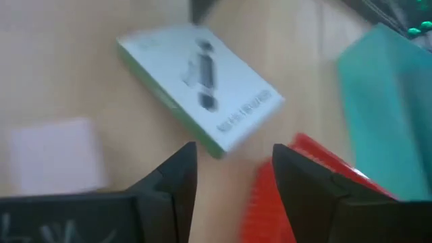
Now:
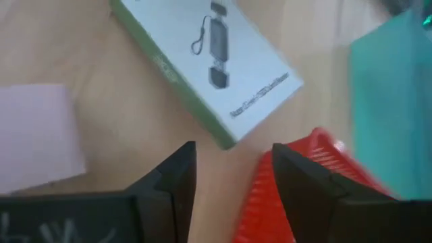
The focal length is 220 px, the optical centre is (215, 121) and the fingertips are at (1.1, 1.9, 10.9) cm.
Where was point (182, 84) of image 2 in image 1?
[178, 109]
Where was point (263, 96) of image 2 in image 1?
[247, 109]
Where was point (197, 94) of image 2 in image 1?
[190, 115]
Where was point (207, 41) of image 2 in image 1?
[196, 73]
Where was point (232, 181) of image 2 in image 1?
[233, 188]
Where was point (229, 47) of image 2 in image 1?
[215, 76]
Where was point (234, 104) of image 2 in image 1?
[221, 121]
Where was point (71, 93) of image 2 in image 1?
[93, 123]
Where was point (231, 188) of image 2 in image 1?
[232, 195]
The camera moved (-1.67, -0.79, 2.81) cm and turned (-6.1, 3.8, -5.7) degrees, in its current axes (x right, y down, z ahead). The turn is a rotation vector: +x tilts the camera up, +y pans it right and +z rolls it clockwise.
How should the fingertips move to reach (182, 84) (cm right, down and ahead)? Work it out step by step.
Match in image 1: (178, 109)
Lens distortion: small
With the camera's turn undone = (178, 109) rotated by (6.1, -3.8, 5.7) degrees = (165, 81)
Disparity in x = 165 - 182 = -17 px
Pixels from centre = 165 - 215 = -50 px
Depth = (focal length * move right - pixels from centre * move ahead) / disparity = (220 * (-1.67) - (-50) * 2.81) / (-17) = (-367.4 - (-140.5)) / (-17) = -226.9 / (-17) = 13.3 cm
Right of the camera = (x - centre x) * depth / focal length = (182 - 215) * 13.3 / 220 = -2.0 cm
Down from the camera = (y - centre y) * depth / focal length = (84 - 121) * 13.3 / 220 = -2.2 cm
From the fingertips = (right, down, depth) - fingertips = (-2.0, -2.2, 13.3) - (1.1, 1.9, 10.9) = (-3.1, -4.1, 2.4) cm
Between the fingers? no
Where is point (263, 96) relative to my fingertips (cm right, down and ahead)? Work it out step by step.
Match in image 1: (247, 109)
Lens distortion: small
With the camera's turn undone = (247, 109) rotated by (6.1, -3.8, 5.7) degrees = (235, 88)
Disparity in x = 235 - 263 = -28 px
Pixels from centre = 235 - 215 = 20 px
Depth = (focal length * move right - pixels from centre * move ahead) / disparity = (220 * (-1.67) - 20 * 2.81) / (-28) = (-367.4 - 56.2) / (-28) = -423.6 / (-28) = 15.1 cm
Right of the camera = (x - centre x) * depth / focal length = (263 - 215) * 15.1 / 220 = 3.3 cm
Down from the camera = (y - centre y) * depth / focal length = (96 - 121) * 15.1 / 220 = -1.7 cm
From the fingertips = (right, down, depth) - fingertips = (3.3, -1.7, 15.1) - (1.1, 1.9, 10.9) = (2.2, -3.6, 4.2) cm
Between the fingers? no
